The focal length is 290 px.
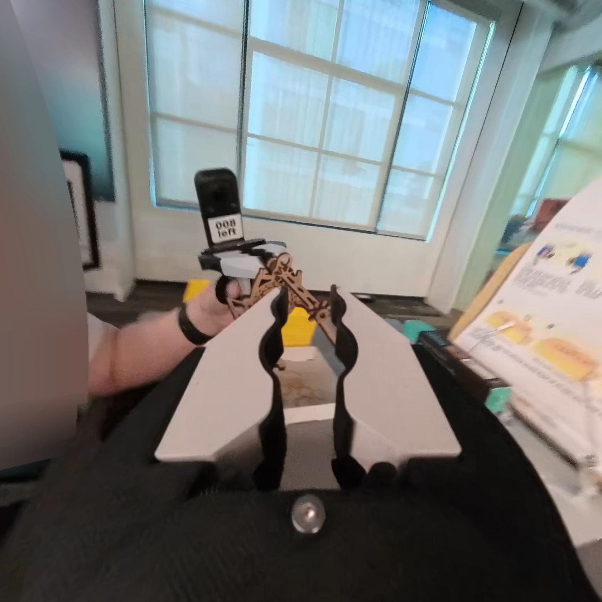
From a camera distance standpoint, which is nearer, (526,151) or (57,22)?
(57,22)

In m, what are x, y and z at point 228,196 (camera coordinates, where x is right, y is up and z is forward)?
(-0.082, 0.119, 0.340)

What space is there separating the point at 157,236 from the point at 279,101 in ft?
5.371

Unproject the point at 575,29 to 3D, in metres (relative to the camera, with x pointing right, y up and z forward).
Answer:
(2.273, 2.237, 2.388)

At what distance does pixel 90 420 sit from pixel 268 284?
15.45 inches

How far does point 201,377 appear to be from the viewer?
83 millimetres

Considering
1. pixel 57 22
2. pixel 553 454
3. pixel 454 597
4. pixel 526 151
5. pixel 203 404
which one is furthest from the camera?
pixel 526 151

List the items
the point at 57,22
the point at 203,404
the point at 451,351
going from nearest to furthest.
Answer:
the point at 203,404 → the point at 451,351 → the point at 57,22

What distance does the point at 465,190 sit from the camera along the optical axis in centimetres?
321.6

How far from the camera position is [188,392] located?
0.258ft

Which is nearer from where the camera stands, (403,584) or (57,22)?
(403,584)

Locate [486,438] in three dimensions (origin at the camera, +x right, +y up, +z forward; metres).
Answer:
(0.043, -0.032, 0.063)

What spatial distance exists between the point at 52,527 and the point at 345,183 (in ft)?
10.418

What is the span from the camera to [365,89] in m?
2.769

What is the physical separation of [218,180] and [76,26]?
1310 millimetres

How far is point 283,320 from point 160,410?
0.198 ft

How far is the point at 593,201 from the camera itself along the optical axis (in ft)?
1.335

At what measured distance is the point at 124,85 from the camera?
7.644 ft

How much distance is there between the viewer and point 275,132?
2.731 metres

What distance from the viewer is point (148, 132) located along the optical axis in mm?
2471

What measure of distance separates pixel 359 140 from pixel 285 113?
759 millimetres

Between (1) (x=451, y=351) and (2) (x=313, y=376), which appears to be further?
(2) (x=313, y=376)

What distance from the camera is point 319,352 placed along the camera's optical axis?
629 mm
